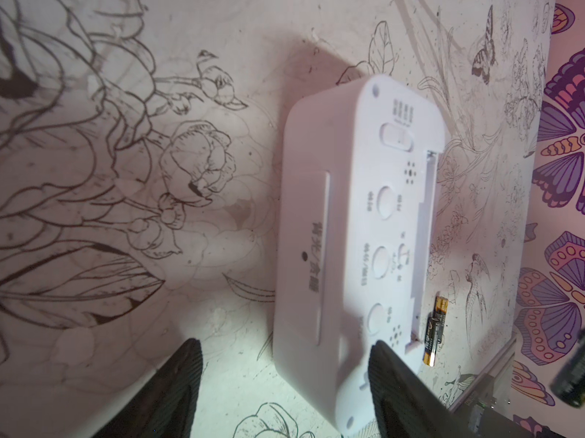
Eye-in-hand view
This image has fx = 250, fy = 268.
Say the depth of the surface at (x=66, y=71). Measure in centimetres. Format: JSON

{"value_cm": 7.1}

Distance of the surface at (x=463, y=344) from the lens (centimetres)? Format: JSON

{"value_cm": 33.8}

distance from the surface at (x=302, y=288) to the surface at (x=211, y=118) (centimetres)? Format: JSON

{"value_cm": 7.6}

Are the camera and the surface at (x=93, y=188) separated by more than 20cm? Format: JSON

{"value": false}

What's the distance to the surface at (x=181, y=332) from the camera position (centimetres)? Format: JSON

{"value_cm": 10.1}

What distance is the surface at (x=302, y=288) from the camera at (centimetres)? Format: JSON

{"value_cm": 10.6}

